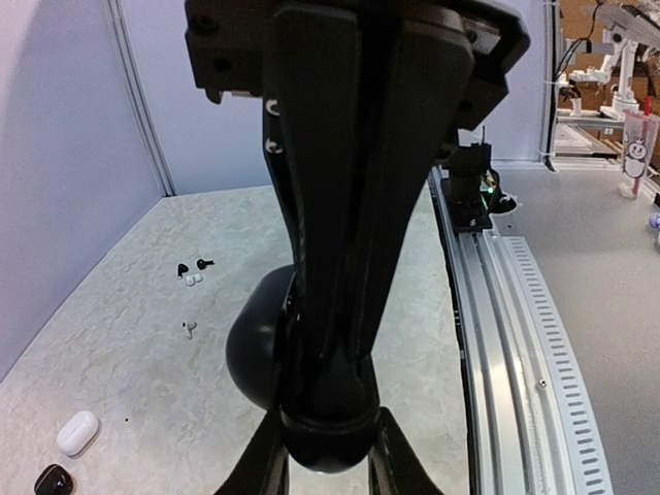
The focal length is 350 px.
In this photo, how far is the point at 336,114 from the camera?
0.067 meters

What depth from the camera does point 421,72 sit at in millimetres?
67

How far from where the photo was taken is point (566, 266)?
17.32 inches

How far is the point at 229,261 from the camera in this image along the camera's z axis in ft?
1.939

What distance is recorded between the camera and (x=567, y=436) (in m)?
0.246

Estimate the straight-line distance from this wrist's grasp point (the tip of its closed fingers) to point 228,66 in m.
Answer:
0.114

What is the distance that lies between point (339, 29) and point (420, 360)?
0.364 meters

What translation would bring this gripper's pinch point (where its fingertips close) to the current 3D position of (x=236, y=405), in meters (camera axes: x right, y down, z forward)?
(-0.100, 0.127, 0.258)

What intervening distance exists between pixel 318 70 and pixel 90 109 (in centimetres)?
85.4

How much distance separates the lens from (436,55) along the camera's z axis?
0.218 feet

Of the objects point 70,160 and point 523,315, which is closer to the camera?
point 523,315

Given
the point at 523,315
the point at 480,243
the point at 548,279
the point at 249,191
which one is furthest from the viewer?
the point at 249,191

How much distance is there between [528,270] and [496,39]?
447mm

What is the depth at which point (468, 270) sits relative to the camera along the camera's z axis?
18.72 inches

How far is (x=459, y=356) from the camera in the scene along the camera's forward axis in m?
0.361

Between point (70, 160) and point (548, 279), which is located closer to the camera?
point (548, 279)

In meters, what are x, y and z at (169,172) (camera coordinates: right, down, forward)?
(-0.460, -0.205, 0.942)

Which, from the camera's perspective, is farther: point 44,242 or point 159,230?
point 159,230

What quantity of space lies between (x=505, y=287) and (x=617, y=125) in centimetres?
102.9

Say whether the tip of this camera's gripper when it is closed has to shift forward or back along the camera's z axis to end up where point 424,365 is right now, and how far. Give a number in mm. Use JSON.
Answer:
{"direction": "forward", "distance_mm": 268}

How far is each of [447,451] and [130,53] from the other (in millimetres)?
1052

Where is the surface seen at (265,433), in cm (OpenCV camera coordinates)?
(-1.5, 4.6, 7.5)

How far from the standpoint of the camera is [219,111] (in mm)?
813

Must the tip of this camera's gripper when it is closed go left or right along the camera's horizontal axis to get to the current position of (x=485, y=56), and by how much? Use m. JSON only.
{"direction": "right", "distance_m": 0.049}

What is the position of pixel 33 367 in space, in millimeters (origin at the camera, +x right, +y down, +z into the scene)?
(-490, 208, 417)

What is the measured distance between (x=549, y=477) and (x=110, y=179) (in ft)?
3.150

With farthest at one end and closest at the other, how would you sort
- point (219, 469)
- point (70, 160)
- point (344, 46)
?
point (70, 160) → point (219, 469) → point (344, 46)
